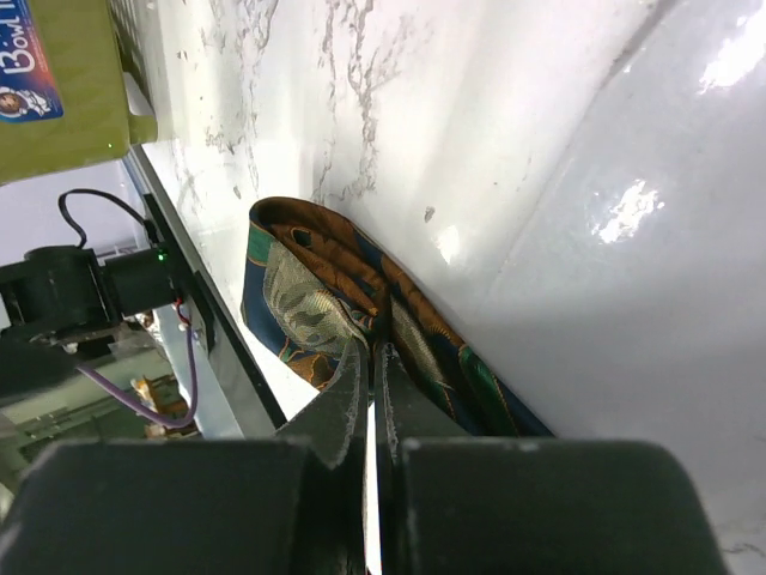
Operator: How much farther forward along the approach axis is the green basket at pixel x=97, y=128 than the fingertips? Measure in cm. Roughly is fine.
Robot: The green basket: 25 centimetres.
Operator: Say whether the arm needs to shift left or right to align with the green basket.
Robot: My answer: left.
